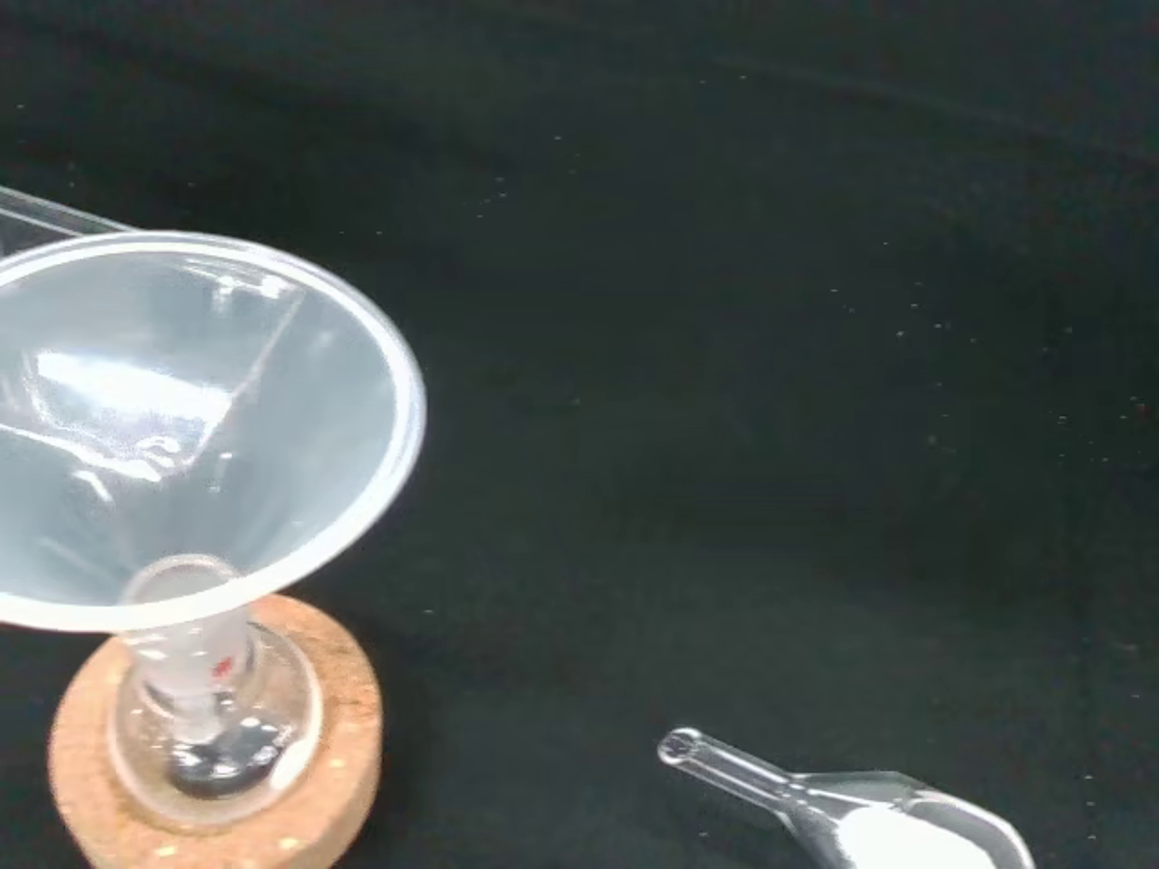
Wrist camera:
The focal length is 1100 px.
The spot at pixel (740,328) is 0 centimeters above the table.
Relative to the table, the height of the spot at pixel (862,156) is 0 centimeters.
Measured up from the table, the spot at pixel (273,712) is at 4 centimeters.
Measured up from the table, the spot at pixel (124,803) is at 3 centimeters.
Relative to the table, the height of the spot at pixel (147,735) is 4 centimeters.
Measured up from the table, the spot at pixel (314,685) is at 4 centimeters.
